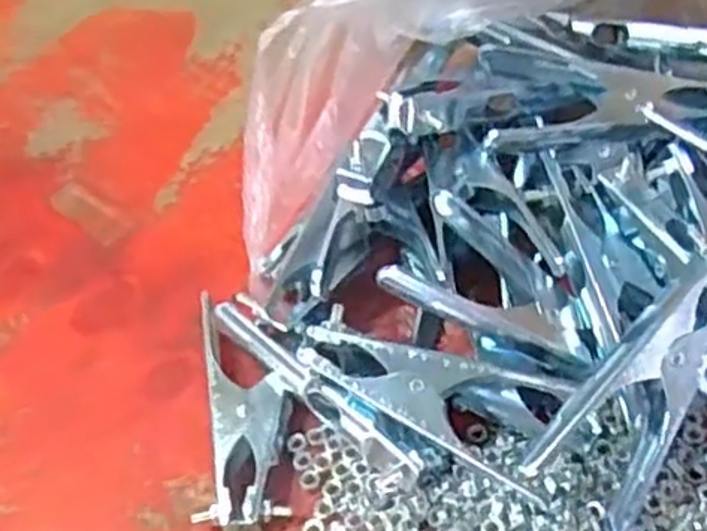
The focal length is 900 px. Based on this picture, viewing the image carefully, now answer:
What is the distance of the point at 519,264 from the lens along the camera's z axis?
434mm

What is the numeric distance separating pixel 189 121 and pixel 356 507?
11.89 inches

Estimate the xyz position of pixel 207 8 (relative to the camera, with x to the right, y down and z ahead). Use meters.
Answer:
(-0.101, -0.183, 0.702)

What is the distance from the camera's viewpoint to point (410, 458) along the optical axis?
410 mm

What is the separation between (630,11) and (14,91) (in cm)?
41.8

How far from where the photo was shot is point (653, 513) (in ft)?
1.266

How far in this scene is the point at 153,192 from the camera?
0.589 m

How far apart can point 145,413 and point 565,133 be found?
10.43 inches

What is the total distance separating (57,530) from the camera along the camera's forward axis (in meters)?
0.456

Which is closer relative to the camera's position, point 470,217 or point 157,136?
point 470,217

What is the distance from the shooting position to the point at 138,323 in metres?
0.526

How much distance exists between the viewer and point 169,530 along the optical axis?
442mm

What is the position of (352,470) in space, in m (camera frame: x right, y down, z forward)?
(0.000, 0.100, 0.437)

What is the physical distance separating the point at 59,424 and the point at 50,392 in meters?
0.022

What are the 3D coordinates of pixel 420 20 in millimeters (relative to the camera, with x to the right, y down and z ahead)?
(37, -127, 488)

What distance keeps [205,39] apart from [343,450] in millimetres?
341

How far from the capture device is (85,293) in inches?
21.53

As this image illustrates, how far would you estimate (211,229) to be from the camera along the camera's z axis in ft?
1.822

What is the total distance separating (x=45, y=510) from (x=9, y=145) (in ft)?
0.886
